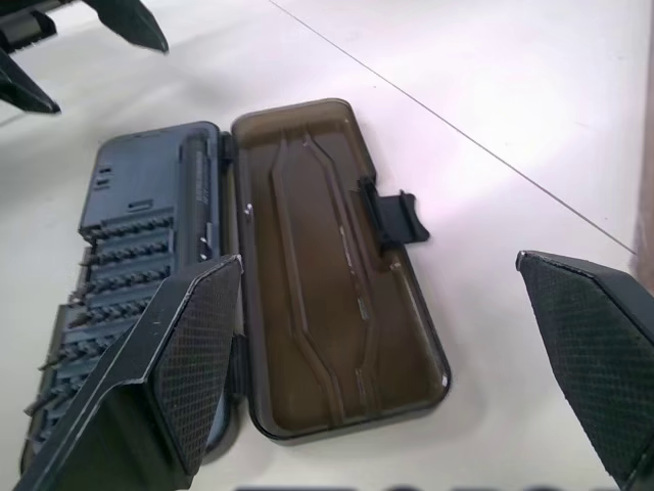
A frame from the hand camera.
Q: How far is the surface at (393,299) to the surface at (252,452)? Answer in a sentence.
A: A straight line from the surface at (393,299) to the surface at (252,452) would be 8.8 centimetres long.
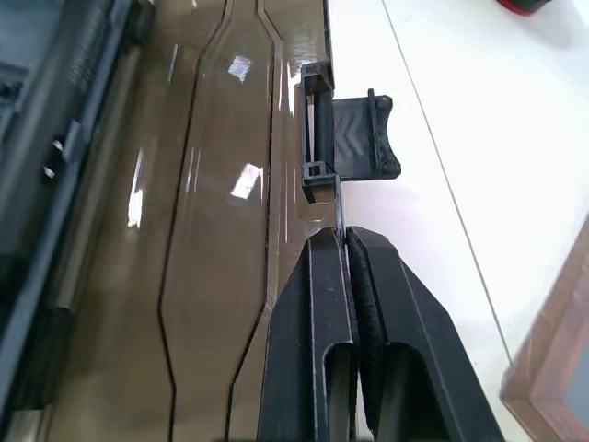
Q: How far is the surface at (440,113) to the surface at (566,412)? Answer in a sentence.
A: A straight line from the surface at (440,113) to the surface at (566,412) would be 21.4 centimetres long.
